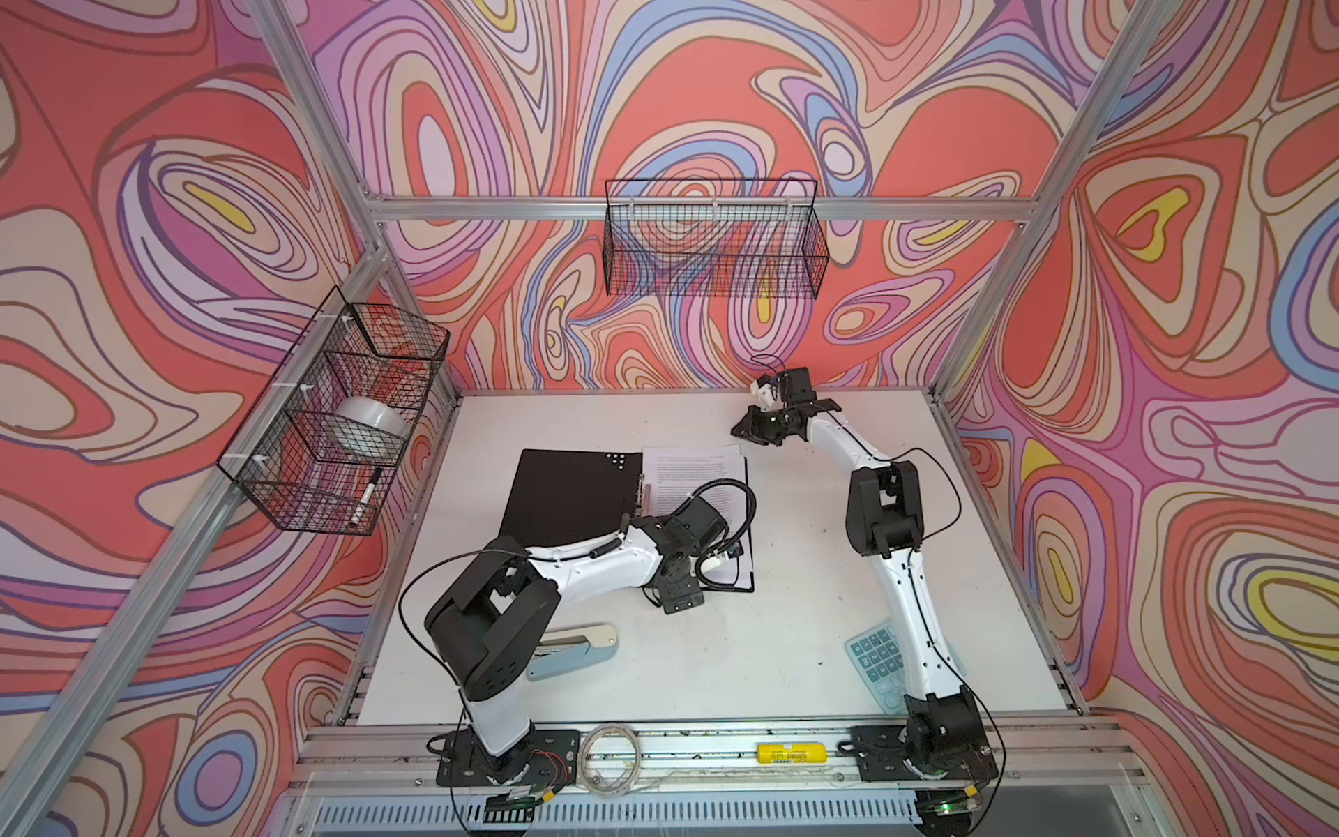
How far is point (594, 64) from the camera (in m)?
0.79
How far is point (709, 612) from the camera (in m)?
0.89
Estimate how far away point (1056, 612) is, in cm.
90.5
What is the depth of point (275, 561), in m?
0.72
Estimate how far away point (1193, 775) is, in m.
0.67
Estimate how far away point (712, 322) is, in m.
1.14
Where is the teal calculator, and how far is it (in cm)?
(875, 652), 83.4 cm
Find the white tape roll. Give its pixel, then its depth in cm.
(372, 411), 75.4 cm
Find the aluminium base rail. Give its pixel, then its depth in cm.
(1049, 754), 76.7 cm
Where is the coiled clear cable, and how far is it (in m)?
(585, 772), 0.732 m
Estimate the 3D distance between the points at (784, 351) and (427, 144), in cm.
81.1
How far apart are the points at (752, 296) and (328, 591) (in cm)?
95.6
